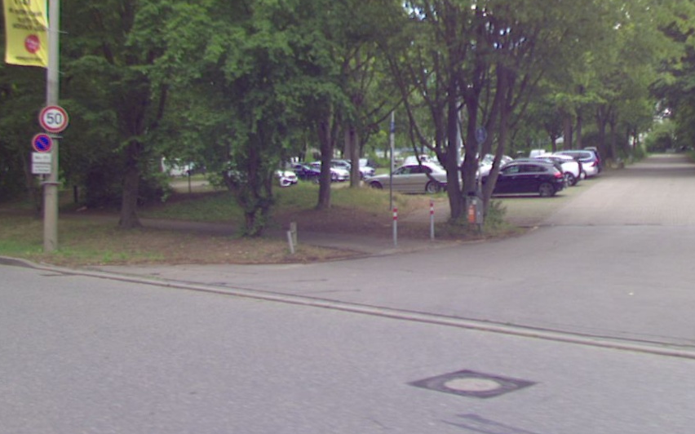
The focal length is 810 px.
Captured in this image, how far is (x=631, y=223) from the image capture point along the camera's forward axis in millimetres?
22731

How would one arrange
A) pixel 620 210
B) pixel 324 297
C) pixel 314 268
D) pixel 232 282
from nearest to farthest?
pixel 324 297 → pixel 232 282 → pixel 314 268 → pixel 620 210

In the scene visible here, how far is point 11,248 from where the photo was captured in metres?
21.0

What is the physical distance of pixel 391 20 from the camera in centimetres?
2006

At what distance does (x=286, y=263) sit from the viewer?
17262 mm

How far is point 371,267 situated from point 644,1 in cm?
1018

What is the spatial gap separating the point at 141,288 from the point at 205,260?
179 inches

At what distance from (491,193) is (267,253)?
686 cm

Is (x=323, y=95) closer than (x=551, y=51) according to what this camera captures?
Yes

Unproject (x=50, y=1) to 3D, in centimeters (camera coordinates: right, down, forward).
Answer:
(-679, -485, 1927)

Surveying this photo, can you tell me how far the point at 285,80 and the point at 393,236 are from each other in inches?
228

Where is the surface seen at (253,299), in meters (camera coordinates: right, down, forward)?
(-1.30, 1.12, 11.72)

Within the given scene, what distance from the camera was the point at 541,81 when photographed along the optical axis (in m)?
26.1

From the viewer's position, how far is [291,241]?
70.4 ft

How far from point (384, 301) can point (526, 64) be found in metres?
9.77

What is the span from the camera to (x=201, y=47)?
18.0m

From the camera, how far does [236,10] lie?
1820 cm

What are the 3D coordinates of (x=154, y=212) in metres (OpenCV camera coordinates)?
(-7.80, -0.23, 34.26)

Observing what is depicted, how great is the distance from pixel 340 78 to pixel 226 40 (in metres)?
3.55

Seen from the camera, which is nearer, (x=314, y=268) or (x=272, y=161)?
(x=314, y=268)

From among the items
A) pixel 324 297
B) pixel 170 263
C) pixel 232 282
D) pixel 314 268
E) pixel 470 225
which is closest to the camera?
pixel 324 297

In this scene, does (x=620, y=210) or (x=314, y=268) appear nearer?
(x=314, y=268)

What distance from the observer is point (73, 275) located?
1612 centimetres
